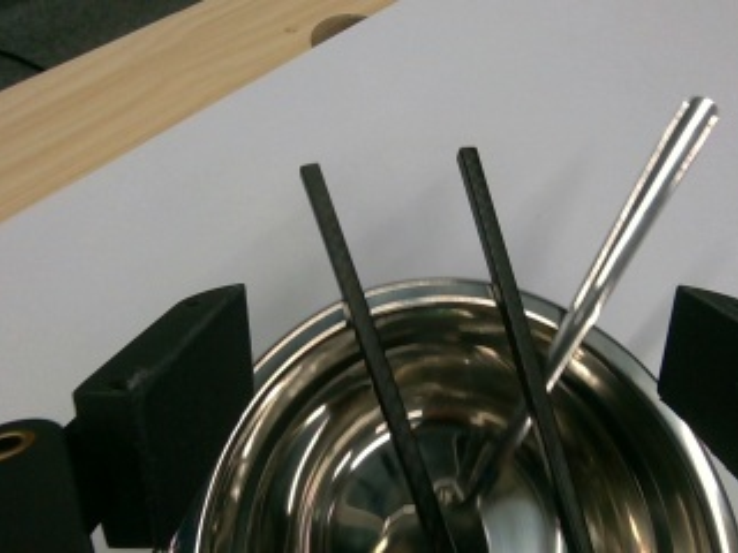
Q: The silver utensil handle located at (628, 231) is how far from the camera in cm? A rough figure will do.
A: 14 centimeters
Q: For this image, determine the depth of the surface at (118, 116). (in cm) A rough figure will do.
A: 26 centimeters
Q: How far from the camera would you say the surface at (38, 390) is in cm? A rough figure will do.
A: 18 centimeters
Q: What's the range from the camera to the surface at (146, 132) in cm? A rough figure will do.
A: 26 centimeters
Q: What's the distance to the surface at (360, 72) from the camera position in cm? A rough figure will do.
A: 26 centimeters
Q: What is the distance between the camera and the surface at (623, 178) in cm? A rough figure will do.
A: 24 centimeters
Q: Measure the silver utensil handle located at (628, 231) to the surface at (360, 72), straight line. (in cm) A rough figure will do.
A: 17 centimeters
Q: how far away is the surface at (499, 192) from the camera in this shot
(in cm) A rough figure will do.
A: 23 centimeters
